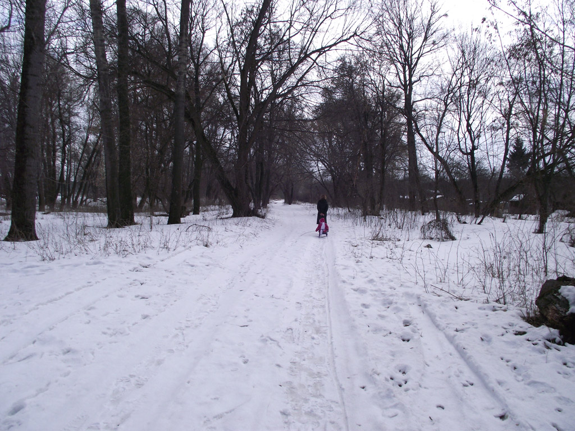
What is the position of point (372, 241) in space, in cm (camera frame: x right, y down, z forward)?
(294, 91, 986)

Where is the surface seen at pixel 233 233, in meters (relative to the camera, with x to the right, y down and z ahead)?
(-1.98, 0.67, 10.48)

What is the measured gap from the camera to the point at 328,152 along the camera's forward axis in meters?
22.2

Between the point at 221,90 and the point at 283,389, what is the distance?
1599 cm

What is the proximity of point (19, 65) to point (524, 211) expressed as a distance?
31.2 m

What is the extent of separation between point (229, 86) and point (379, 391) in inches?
619

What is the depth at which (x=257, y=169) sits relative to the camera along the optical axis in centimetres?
2492

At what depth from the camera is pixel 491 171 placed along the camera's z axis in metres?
21.2

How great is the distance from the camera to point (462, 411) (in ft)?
7.67

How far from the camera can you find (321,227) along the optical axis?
1177 centimetres

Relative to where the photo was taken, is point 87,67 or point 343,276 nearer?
point 343,276

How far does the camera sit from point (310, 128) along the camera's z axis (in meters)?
15.6

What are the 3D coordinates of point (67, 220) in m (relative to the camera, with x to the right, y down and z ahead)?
(-10.43, 0.23, 13.43)

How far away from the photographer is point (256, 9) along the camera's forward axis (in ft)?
44.4

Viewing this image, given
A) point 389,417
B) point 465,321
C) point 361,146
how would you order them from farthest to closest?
point 361,146 → point 465,321 → point 389,417

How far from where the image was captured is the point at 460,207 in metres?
17.8

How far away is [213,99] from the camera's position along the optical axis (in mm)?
16078

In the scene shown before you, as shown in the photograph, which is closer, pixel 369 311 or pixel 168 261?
pixel 369 311

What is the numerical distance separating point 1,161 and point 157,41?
17.2m

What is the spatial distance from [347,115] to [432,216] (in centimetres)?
769

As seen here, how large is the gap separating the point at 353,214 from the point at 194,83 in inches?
462

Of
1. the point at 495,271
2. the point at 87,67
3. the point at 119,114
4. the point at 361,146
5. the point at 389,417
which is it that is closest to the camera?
the point at 389,417
